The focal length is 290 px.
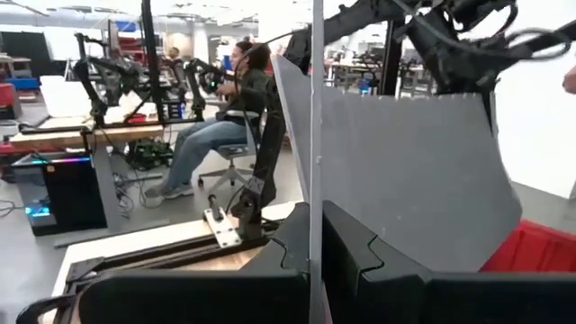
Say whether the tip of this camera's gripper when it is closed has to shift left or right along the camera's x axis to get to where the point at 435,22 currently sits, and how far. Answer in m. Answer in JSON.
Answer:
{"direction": "right", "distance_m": 0.203}

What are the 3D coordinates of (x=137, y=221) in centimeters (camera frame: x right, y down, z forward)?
(-117.6, 44.3, 223.3)

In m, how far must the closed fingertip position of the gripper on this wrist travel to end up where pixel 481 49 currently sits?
0.403

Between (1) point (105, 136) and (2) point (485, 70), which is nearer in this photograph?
(2) point (485, 70)

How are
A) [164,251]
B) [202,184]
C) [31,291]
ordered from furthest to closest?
1. [202,184]
2. [31,291]
3. [164,251]

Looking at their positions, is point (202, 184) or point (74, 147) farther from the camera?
point (202, 184)

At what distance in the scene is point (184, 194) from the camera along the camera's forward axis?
2698mm

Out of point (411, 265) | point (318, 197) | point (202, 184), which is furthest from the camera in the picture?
point (202, 184)

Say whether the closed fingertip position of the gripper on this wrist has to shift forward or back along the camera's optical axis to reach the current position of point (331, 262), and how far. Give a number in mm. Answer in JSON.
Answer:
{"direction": "back", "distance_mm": 29}

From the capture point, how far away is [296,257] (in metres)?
0.064

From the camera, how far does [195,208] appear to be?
2.444 m

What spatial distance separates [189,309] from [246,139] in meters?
2.465

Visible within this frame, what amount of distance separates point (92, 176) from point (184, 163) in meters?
0.690

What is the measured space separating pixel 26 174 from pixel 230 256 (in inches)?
81.94

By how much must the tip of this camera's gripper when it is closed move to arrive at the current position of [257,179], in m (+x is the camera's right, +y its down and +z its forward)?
(-0.083, 0.015, 0.555)

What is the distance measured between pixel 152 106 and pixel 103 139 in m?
0.468

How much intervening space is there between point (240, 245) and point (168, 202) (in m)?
2.106

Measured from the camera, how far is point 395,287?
45 millimetres

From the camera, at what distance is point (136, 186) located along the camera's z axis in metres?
2.765

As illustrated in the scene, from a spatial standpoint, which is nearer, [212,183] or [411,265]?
[411,265]

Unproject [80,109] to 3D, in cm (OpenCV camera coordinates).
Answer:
(-151.9, -39.9, 209.4)

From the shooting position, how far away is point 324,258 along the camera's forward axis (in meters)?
0.086

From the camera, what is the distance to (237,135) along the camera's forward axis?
241.4 centimetres

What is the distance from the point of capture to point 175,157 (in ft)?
8.328

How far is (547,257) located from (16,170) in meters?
2.664

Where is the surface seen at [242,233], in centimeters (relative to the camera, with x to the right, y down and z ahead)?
(-11.5, 16.8, 70.9)

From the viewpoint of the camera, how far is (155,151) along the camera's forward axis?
10.118 ft
